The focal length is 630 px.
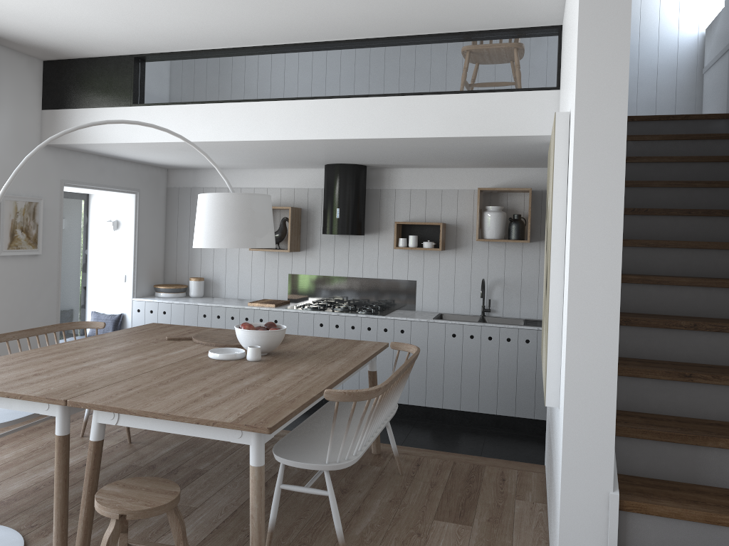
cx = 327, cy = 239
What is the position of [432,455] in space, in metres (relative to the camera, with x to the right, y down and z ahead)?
(0.71, 1.47, 4.27)

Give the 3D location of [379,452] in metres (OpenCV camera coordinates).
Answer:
(0.35, 1.45, 4.26)

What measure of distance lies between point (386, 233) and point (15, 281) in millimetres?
3332

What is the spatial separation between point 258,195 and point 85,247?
401 cm

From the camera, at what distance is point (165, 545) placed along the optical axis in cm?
250

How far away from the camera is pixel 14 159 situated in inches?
196

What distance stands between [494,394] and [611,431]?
322cm

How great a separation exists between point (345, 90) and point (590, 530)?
10.4ft

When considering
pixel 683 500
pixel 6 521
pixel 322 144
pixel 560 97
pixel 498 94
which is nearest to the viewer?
pixel 683 500

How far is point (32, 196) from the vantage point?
5154 mm

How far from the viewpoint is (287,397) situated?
2.81 meters

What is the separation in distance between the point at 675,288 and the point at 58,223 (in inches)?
185

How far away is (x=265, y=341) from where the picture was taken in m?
3.64

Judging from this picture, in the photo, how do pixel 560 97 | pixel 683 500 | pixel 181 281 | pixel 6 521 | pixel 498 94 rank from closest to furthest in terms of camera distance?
pixel 683 500 → pixel 6 521 → pixel 560 97 → pixel 498 94 → pixel 181 281

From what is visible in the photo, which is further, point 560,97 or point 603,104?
point 560,97

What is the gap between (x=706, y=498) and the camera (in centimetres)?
229

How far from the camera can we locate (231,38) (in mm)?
4442

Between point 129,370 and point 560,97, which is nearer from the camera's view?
point 129,370

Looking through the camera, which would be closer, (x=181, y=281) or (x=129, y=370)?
(x=129, y=370)

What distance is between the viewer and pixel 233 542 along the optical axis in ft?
9.82

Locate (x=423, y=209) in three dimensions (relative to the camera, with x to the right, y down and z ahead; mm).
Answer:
(933, -293, 6134)

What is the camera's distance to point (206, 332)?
14.4ft

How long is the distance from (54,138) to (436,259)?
13.1 feet
